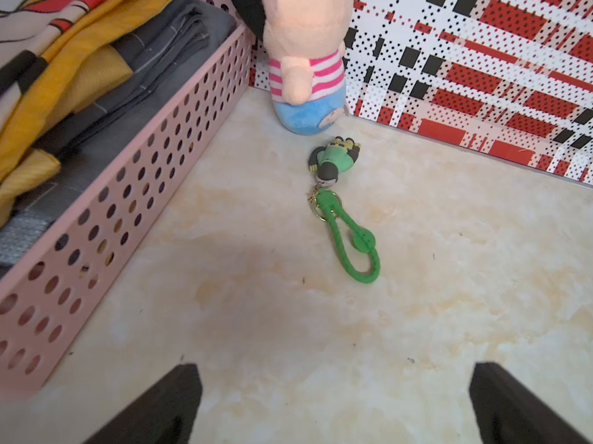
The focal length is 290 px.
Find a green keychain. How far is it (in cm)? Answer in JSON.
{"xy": [334, 157], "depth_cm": 29.2}
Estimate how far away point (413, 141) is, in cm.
37.9
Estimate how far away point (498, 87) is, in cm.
38.1
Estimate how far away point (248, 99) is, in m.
0.339
